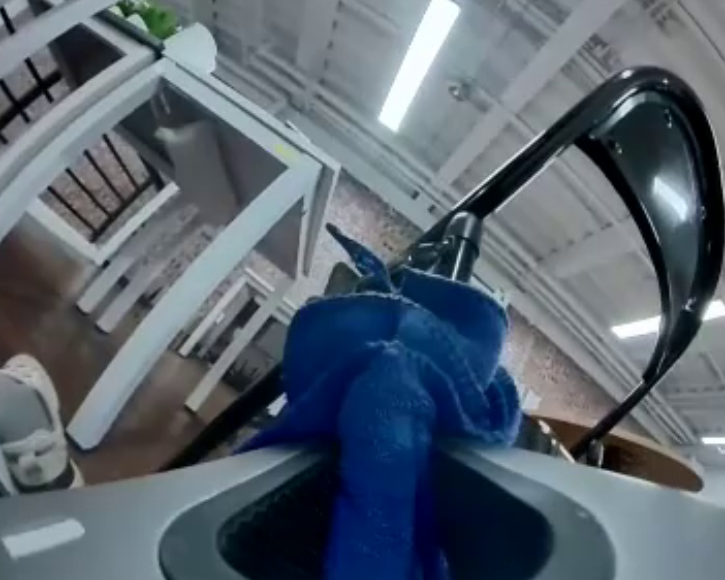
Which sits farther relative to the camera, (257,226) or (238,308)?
(238,308)

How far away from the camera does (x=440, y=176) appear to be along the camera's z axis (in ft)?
9.73

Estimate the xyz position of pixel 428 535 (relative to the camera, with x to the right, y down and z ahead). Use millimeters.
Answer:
(20, 79, 83)

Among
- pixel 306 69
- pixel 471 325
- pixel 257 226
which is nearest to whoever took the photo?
pixel 471 325

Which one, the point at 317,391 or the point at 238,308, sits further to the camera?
the point at 238,308

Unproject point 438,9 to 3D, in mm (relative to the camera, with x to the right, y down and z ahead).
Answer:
(445, -1754, 1506)

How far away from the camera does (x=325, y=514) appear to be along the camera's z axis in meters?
0.09

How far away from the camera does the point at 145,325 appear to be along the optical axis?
1.636 feet

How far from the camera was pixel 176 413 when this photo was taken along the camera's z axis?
97.7 cm

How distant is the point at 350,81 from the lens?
9.945 ft

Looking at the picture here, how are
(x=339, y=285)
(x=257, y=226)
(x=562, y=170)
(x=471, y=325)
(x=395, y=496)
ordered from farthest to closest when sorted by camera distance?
(x=562, y=170) > (x=339, y=285) > (x=257, y=226) > (x=471, y=325) > (x=395, y=496)

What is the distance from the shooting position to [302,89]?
3.18 meters

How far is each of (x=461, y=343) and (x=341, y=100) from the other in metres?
3.67

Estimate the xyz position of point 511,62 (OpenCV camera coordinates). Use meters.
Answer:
(1.145, -1.802, 1.966)

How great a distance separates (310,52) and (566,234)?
339.1 centimetres

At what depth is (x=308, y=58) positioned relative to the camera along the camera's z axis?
294.4 centimetres

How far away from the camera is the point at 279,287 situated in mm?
1320

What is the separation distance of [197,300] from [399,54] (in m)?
3.00

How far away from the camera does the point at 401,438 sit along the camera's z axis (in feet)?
0.28

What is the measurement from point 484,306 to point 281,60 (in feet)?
13.40

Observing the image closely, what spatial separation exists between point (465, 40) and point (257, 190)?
2.34m

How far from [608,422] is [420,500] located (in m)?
0.48

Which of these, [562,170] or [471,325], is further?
[562,170]
